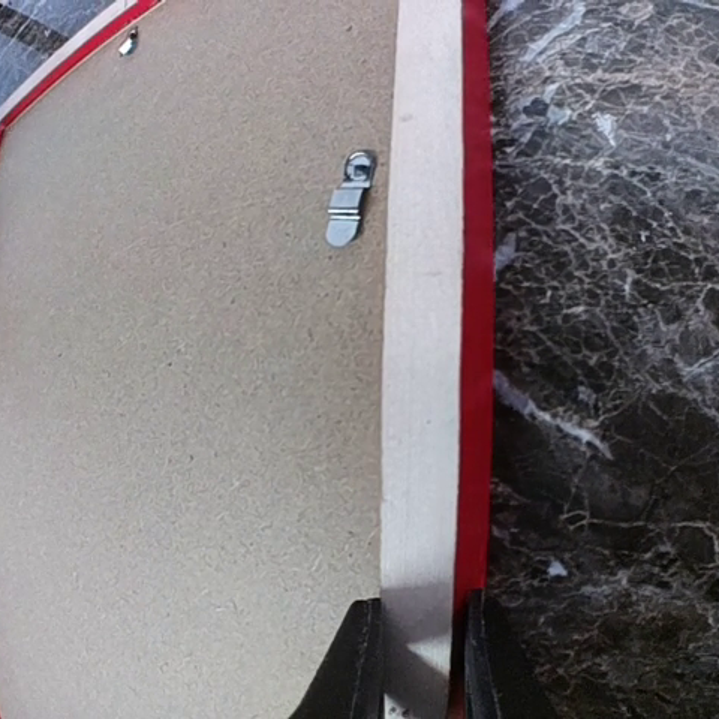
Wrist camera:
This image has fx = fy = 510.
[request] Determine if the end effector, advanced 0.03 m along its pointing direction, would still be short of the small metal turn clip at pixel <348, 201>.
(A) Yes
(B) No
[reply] (A)
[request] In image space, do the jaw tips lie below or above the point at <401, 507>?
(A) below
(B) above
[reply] (A)
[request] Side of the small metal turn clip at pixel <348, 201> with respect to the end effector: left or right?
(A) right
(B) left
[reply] (B)
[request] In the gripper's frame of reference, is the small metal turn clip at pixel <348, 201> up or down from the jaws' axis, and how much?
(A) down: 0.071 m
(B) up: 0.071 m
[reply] (B)
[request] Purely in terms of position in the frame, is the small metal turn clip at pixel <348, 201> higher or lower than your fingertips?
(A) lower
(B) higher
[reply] (B)
